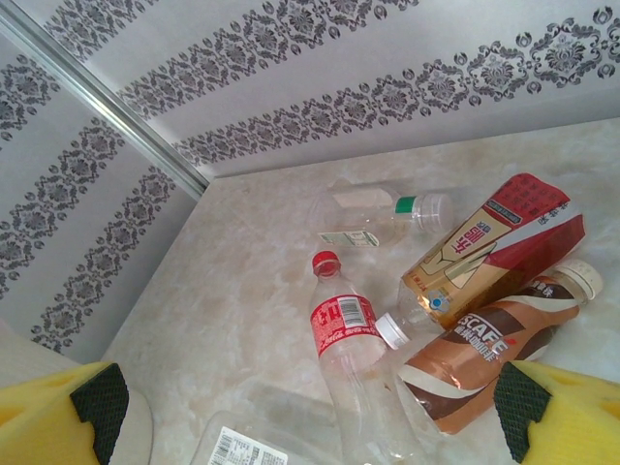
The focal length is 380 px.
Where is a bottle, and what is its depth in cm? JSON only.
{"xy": [450, 377], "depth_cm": 26.0}
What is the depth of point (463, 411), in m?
0.256
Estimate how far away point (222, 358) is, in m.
0.484
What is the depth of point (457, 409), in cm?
25.5
